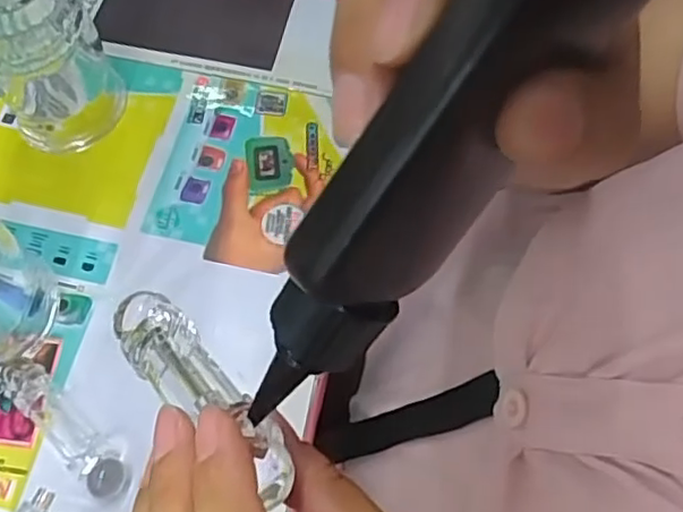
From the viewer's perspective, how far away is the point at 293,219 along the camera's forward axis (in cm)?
44.0

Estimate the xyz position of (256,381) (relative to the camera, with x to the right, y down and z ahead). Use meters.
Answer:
(-0.051, 0.073, 0.406)

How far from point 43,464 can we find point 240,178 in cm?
20.7

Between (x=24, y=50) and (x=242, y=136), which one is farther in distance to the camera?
(x=242, y=136)

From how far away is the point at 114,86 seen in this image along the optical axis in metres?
0.474

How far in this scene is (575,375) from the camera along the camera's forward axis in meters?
0.262

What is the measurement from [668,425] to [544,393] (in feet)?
0.158

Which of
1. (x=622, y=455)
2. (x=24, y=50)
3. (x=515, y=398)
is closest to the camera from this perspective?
(x=622, y=455)

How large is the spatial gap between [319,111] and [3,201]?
0.731 feet

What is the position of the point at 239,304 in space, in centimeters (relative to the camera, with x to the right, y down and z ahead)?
(-6.4, 2.9, 42.0)

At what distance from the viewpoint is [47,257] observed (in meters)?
0.426

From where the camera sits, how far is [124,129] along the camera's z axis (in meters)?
0.464

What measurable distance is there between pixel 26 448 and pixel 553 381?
0.948 ft

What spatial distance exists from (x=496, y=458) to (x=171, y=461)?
6.07 inches

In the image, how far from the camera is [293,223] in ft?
1.445

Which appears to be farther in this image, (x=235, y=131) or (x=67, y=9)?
(x=235, y=131)

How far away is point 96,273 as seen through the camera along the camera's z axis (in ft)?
1.392

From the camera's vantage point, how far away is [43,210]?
438 millimetres

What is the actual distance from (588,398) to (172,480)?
0.518ft

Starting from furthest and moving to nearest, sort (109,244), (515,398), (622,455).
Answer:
(109,244) → (515,398) → (622,455)

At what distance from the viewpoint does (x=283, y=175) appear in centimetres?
45.4

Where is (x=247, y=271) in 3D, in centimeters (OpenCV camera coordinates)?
(-6.0, 0.9, 42.6)

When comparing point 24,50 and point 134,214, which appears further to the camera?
point 134,214
